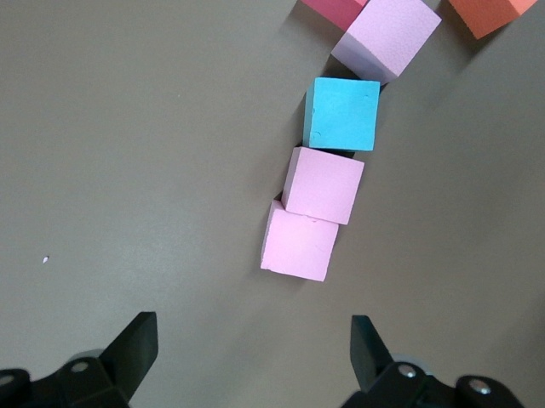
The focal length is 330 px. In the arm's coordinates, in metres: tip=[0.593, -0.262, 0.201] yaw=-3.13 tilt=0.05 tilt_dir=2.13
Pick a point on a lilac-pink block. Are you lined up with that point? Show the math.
Lilac-pink block: pixel (298, 244)
Spot straight below the gripper: (260, 248)
Error right in the image: about 0.036 m
Error up in the image: about 0.007 m
Image right, in the arm's axes = (cos(yaw), sin(yaw)) = (cos(-3.13), sin(-3.13)) = (-1.000, -0.012)
Image up, in the arm's axes = (-sin(yaw), cos(yaw)) = (0.012, -1.000)
Move = error right * image right + error up * image up = 0.036 * (-1.000, -0.012) + 0.007 * (0.012, -1.000) = (-0.036, -0.007) m
Goal = tip + move = (0.593, -0.262) + (-0.036, -0.007) = (0.557, -0.269) m
Length of the move = sqrt((-0.036)^2 + (-0.007)^2) = 0.037 m
Lined up (within 0.02 m)? 0.037 >= 0.02, so no
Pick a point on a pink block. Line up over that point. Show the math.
Pink block: pixel (322, 180)
Spot straight below the gripper: (260, 248)
Error right in the image: about 0.058 m
Error up in the image: about 0.066 m
Image right, in the arm's axes = (cos(yaw), sin(yaw)) = (cos(-3.13), sin(-3.13)) = (-1.000, -0.012)
Image up, in the arm's axes = (-sin(yaw), cos(yaw)) = (0.012, -1.000)
Move = error right * image right + error up * image up = 0.058 * (-1.000, -0.012) + 0.066 * (0.012, -1.000) = (-0.057, -0.067) m
Goal = tip + move = (0.593, -0.262) + (-0.057, -0.067) = (0.536, -0.329) m
Length of the move = sqrt((-0.057)^2 + (-0.067)^2) = 0.088 m
Lined up before the move (within 0.02 m)? 0.088 >= 0.02, so no
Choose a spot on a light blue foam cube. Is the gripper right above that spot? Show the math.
Light blue foam cube: pixel (341, 106)
Spot straight below the gripper: (260, 248)
Error right in the image: about 0.077 m
Error up in the image: about 0.132 m
Image right, in the arm's axes = (cos(yaw), sin(yaw)) = (cos(-3.13), sin(-3.13)) = (-1.000, -0.012)
Image up, in the arm's axes = (-sin(yaw), cos(yaw)) = (0.012, -1.000)
Move = error right * image right + error up * image up = 0.077 * (-1.000, -0.012) + 0.132 * (0.012, -1.000) = (-0.075, -0.133) m
Goal = tip + move = (0.593, -0.262) + (-0.075, -0.133) = (0.518, -0.395) m
Length of the move = sqrt((-0.075)^2 + (-0.133)^2) = 0.153 m
Lined up (within 0.02 m)? 0.153 >= 0.02, so no
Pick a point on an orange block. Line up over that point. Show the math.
Orange block: pixel (483, 16)
Spot straight below the gripper: (260, 248)
Error right in the image: about 0.223 m
Error up in the image: about 0.220 m
Image right, in the arm's axes = (cos(yaw), sin(yaw)) = (cos(-3.13), sin(-3.13)) = (-1.000, -0.012)
Image up, in the arm's axes = (-sin(yaw), cos(yaw)) = (0.012, -1.000)
Move = error right * image right + error up * image up = 0.223 * (-1.000, -0.012) + 0.220 * (0.012, -1.000) = (-0.220, -0.223) m
Goal = tip + move = (0.593, -0.262) + (-0.220, -0.223) = (0.373, -0.485) m
Length of the move = sqrt((-0.220)^2 + (-0.223)^2) = 0.313 m
Lined up before the move (within 0.02 m)? 0.313 >= 0.02, so no
